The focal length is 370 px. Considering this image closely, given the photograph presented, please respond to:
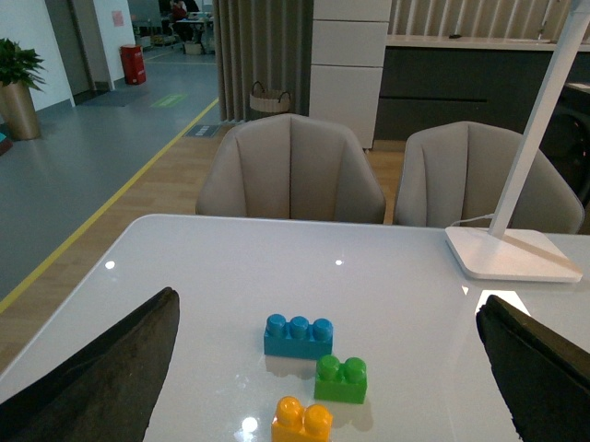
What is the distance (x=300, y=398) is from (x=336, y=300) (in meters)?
0.20

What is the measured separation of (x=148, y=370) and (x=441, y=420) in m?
0.46

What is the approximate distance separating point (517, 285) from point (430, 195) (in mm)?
344

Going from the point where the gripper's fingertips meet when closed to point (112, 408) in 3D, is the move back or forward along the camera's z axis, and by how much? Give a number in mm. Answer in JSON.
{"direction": "back", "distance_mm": 31}

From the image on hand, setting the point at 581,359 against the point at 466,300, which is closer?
the point at 581,359

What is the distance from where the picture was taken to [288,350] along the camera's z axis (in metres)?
0.51

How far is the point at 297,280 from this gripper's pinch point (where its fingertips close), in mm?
585

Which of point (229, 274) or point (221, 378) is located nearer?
point (221, 378)

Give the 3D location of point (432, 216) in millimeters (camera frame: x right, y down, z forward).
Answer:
(366, -23, 970)

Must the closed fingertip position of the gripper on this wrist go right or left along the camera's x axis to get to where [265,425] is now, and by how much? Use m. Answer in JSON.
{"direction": "left", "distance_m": 0.044}

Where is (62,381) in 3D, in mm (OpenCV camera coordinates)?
(-41, 28, 65)

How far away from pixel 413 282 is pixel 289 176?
44.3 centimetres

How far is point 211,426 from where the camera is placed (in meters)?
0.43

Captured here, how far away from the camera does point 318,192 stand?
971mm

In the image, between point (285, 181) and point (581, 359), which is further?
point (285, 181)

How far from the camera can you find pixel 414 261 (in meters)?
0.74

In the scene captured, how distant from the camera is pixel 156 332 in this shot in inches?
3.33

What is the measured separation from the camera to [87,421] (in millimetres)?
64

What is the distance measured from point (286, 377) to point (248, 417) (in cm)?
7.4

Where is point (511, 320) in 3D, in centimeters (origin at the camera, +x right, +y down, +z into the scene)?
(5.2, 2.3, 8.7)

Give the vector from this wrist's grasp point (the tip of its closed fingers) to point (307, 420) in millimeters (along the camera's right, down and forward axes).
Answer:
(5, 182, 280)

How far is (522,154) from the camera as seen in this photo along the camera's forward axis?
690mm

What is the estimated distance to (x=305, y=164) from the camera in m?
0.96

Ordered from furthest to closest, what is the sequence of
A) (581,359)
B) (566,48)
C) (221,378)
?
(566,48) > (221,378) > (581,359)

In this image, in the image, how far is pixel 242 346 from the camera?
53.9 centimetres

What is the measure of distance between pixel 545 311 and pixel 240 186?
71.0cm

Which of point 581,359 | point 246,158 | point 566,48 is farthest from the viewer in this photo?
point 246,158
